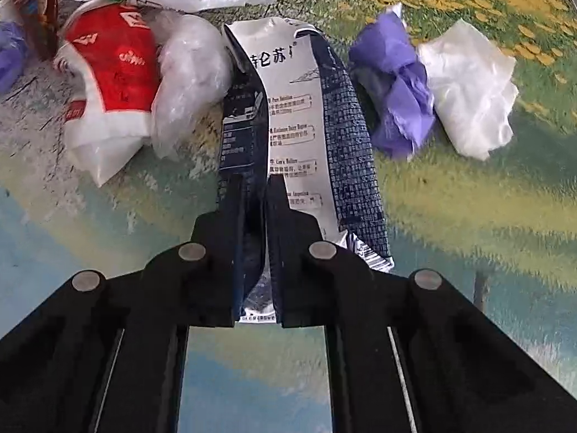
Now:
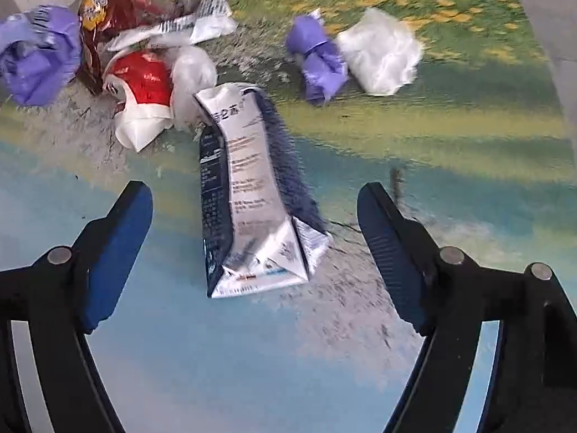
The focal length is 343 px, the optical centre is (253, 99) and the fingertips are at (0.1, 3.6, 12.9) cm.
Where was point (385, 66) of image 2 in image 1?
[480, 114]
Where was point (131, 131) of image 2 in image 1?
[88, 155]
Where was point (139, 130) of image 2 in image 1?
[101, 154]
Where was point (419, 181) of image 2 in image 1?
[505, 294]
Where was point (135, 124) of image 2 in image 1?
[96, 144]
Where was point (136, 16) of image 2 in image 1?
out of view
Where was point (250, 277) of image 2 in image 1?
out of view
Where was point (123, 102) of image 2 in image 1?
[83, 99]
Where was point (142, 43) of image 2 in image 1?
out of view
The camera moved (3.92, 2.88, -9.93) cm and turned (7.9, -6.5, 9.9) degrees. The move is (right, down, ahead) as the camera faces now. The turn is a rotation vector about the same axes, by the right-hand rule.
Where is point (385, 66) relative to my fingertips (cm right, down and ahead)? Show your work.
Same point in image 1: (480, 114)
Lens distortion: too large to triangulate
Estimated depth: about 23.0 cm
Right of the camera: about 9.4 cm
Down from the camera: about -2.3 cm
From the fingertips = (right, down, depth) - fingertips = (9.4, -2.3, 23.0) - (0.1, 3.6, 12.9) = (9.3, -5.9, 10.1) cm
Would closing now pinch that exact spot? no
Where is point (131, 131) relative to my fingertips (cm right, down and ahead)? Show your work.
Same point in image 1: (88, 155)
Lens distortion: large, but it has little effect on this depth
With the camera's turn undone = (88, 155) rotated by (-7.9, 6.5, -9.9) degrees = (144, 226)
Disparity in y = 226 - 131 = 95 px
Pixels from centre = 226 - 99 = 127 px
Depth = (focal length * move down - pixels from centre * move ahead) / disparity = (343 * 2.88 - 127 * (-9.93)) / 95 = (987.84 - (-1261.11)) / 95 = 2248.95 / 95 = 23.7 cm
Right of the camera: about -8.9 cm
Down from the camera: about 2.4 cm
From the fingertips = (right, down, depth) - fingertips = (-8.9, 2.4, 23.7) - (0.1, 3.6, 12.9) = (-9.0, -1.2, 10.8) cm
Would closing now pinch that exact spot? no
